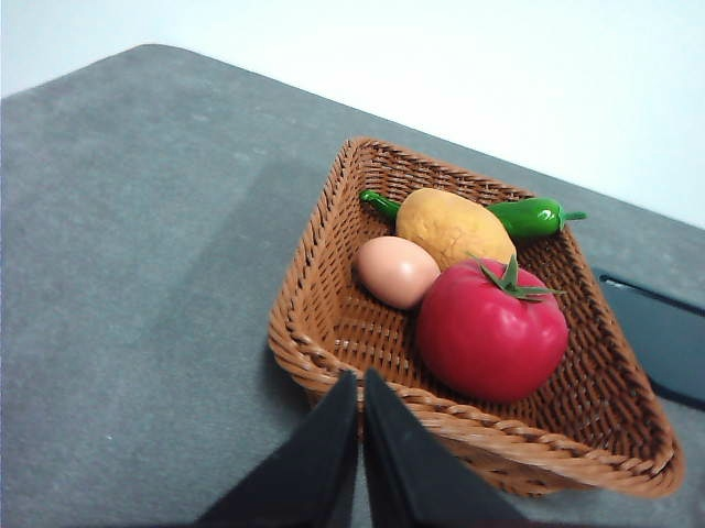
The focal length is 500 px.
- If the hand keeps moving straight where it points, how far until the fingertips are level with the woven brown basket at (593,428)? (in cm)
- Approximately 11.1 cm
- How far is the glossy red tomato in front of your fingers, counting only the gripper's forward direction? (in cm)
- Approximately 10.9 cm
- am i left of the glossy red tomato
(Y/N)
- Y
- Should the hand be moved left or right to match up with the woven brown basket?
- Right
